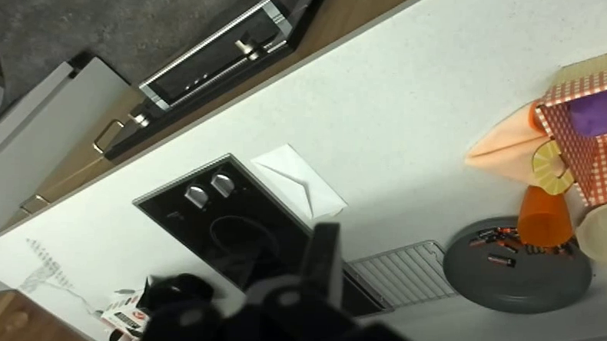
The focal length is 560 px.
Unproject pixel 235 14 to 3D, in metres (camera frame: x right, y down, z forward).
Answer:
(-0.134, -0.315, 1.170)

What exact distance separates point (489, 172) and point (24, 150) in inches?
63.98

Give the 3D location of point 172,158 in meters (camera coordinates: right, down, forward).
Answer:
(-0.234, -0.022, 1.065)

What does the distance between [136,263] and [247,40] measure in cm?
61.9

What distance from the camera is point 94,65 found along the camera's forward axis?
2.281 m

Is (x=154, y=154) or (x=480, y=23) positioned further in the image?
(x=154, y=154)

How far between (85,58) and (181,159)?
4.689 ft

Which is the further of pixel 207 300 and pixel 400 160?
pixel 207 300

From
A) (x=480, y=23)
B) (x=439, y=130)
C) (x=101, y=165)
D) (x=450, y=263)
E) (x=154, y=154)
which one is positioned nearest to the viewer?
(x=480, y=23)

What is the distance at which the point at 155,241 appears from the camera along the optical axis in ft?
4.219

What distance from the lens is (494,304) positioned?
39.17 inches

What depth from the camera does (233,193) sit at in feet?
3.493

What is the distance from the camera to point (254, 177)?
1.024 meters

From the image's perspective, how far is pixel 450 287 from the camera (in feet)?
3.543

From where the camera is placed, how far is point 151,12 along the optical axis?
2.052 m

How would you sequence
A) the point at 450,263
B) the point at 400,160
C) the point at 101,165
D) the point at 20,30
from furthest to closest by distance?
the point at 20,30
the point at 101,165
the point at 450,263
the point at 400,160

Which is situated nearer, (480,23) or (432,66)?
(480,23)

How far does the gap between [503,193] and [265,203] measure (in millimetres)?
432

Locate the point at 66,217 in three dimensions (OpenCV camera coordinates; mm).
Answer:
(-517, 105, 1329)

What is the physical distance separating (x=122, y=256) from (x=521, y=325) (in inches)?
35.57

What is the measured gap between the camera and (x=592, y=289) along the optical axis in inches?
36.98

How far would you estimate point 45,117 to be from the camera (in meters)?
2.064

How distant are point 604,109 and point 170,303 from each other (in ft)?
3.472
